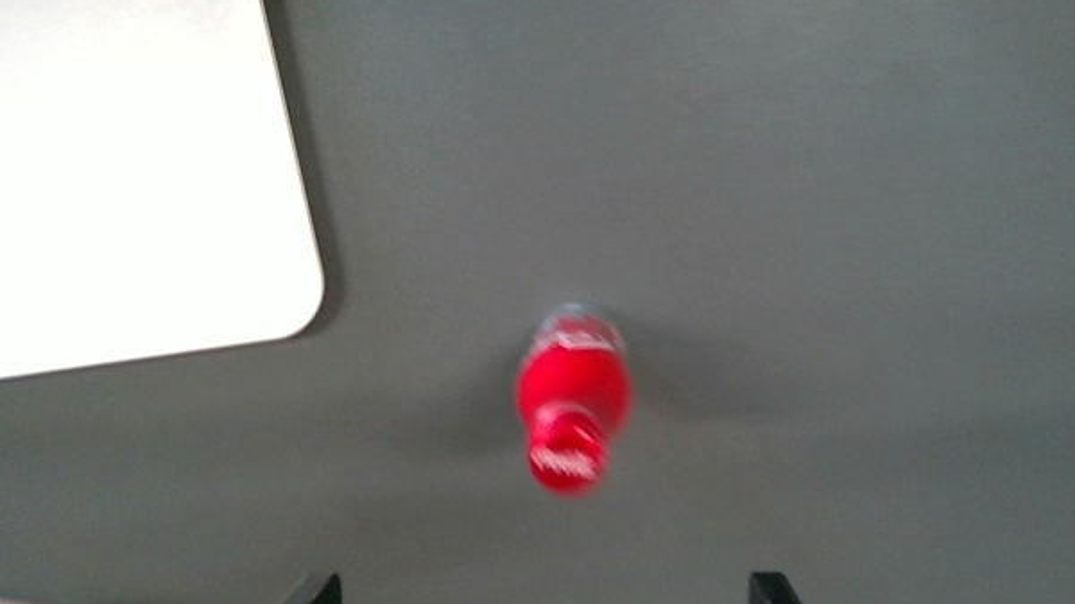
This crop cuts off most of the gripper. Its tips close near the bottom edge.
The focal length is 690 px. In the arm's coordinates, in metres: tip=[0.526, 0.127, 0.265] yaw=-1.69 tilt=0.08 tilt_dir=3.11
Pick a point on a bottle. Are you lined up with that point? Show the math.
Bottle: at (574, 395)
Spot straight below the gripper: (553, 444)
Offset right in the picture: about 0.008 m
Offset up in the picture: about 0.011 m
Picture right, in the arm's axes = (cos(yaw), sin(yaw)) = (cos(-1.69), sin(-1.69)) = (-0.119, -0.993)
Picture up, in the arm's axes = (-sin(yaw), cos(yaw)) = (0.993, -0.119)
Move = offset right * picture right + offset up * picture up = 0.008 * (-0.119, -0.993) + 0.011 * (0.993, -0.119) = (0.010, -0.009) m
Goal = tip + move = (0.526, 0.127) + (0.010, -0.009) = (0.536, 0.118) m
Distance to move = sqrt(0.010^2 + (-0.009)^2) = 0.013 m
Lined up (within 0.02 m)? 0.013 < 0.02, so yes
